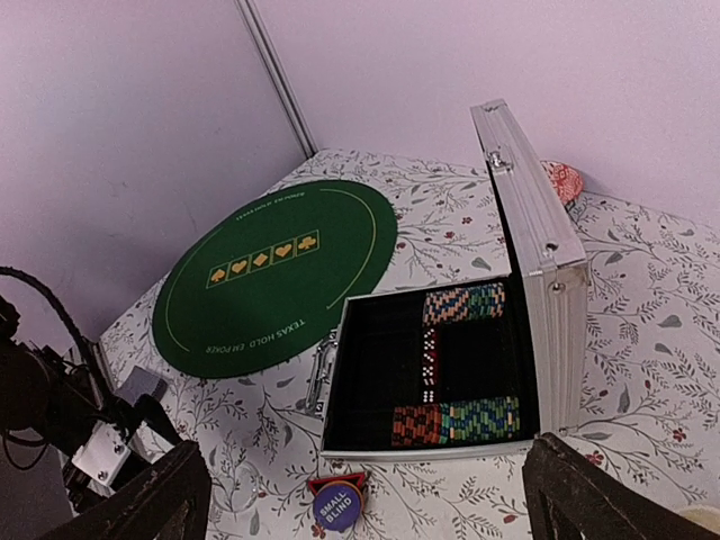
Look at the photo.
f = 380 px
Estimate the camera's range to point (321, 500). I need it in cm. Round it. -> 31 centimetres
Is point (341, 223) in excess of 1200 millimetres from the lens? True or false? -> false
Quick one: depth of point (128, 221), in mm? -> 719 millimetres
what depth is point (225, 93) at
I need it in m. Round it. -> 0.78 metres
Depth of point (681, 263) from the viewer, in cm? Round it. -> 37 centimetres
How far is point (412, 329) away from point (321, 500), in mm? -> 212 millimetres
